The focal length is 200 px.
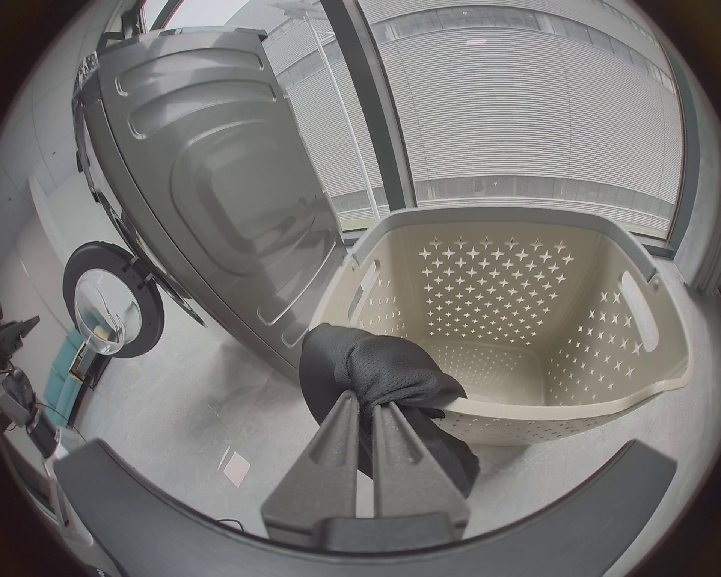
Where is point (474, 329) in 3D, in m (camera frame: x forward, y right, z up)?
(0.403, 0.259, -0.096)

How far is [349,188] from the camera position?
0.83 meters

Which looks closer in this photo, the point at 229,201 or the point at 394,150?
the point at 229,201

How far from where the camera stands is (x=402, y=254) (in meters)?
0.33

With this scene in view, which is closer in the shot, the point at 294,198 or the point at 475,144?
the point at 294,198

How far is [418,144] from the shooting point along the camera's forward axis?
0.63 metres

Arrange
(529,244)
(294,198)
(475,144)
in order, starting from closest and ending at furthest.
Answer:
1. (529,244)
2. (294,198)
3. (475,144)

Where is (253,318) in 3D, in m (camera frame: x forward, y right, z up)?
(0.324, -0.195, -0.056)

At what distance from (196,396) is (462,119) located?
57.43 inches

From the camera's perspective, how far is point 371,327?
284 millimetres

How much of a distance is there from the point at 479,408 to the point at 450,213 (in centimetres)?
25.0

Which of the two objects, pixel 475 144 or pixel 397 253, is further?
pixel 475 144

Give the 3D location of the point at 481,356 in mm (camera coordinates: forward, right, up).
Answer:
(411, 291, -168)

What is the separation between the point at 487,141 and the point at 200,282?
914 millimetres

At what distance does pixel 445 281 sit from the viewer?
0.35m

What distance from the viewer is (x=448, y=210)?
0.847ft

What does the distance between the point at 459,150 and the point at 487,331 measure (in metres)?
0.65

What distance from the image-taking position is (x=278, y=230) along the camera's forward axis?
362mm

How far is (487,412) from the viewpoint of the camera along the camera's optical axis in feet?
0.34

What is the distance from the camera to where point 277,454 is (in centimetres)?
37.7

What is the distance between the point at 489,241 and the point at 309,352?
0.29 m

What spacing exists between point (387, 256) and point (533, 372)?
0.43 meters

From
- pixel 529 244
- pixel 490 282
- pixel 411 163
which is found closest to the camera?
pixel 529 244
